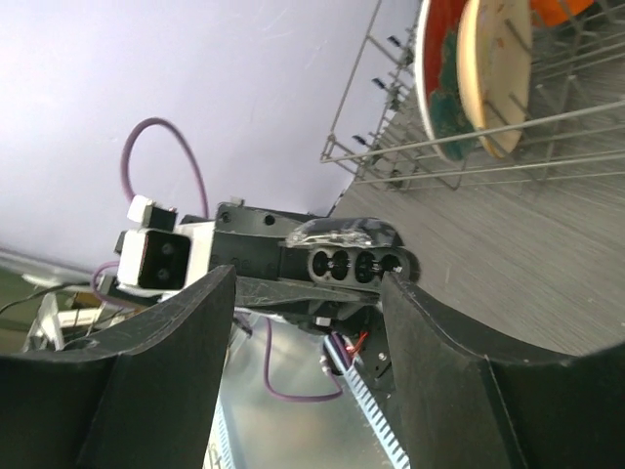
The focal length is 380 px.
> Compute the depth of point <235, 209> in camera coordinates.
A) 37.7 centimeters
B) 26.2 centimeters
B)
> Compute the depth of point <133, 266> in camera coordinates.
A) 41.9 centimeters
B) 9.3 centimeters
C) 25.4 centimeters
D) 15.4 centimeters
C)
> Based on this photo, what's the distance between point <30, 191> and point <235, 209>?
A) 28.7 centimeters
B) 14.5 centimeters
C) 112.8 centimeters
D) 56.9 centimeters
D)
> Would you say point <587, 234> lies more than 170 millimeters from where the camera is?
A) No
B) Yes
B)
